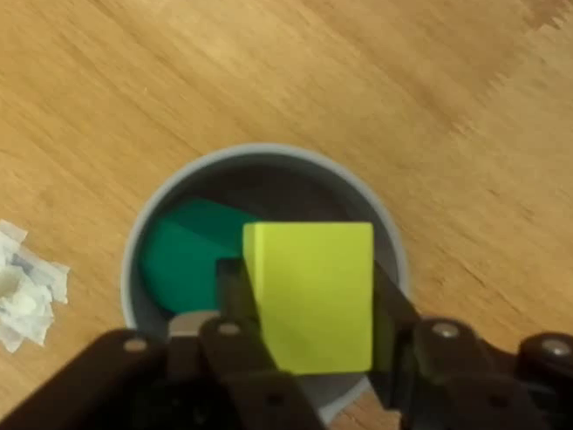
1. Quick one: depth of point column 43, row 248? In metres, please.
It's 0.248 m away.
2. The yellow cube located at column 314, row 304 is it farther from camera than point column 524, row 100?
No.
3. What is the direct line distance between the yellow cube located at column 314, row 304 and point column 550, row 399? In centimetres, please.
Around 5.2 cm, point to point.
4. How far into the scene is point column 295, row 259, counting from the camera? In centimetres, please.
Somewhere near 15.4 cm.
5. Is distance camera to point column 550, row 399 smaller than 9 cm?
No.
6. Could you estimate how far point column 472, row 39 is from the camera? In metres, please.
Roughly 0.248 m from the viewpoint.
